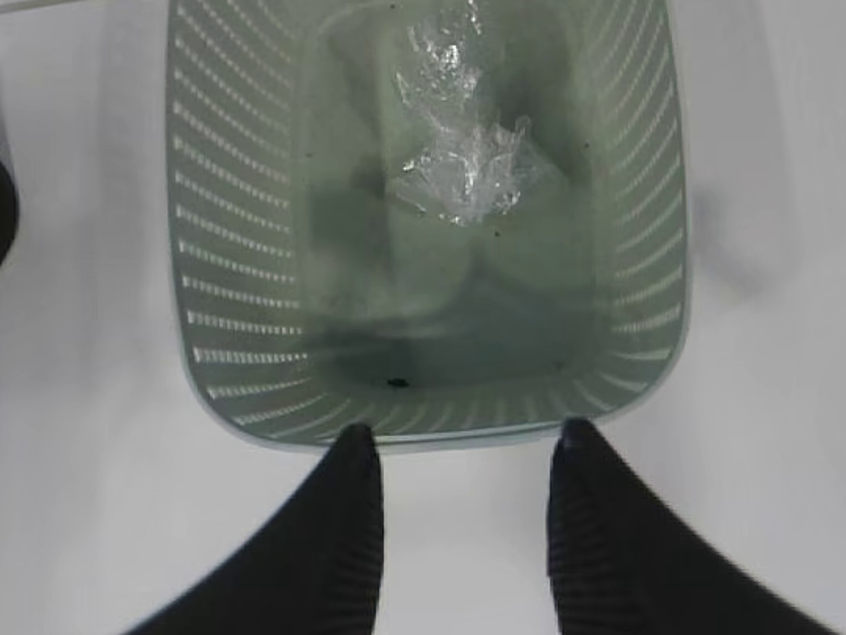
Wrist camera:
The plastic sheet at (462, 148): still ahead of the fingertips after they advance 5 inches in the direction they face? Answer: yep
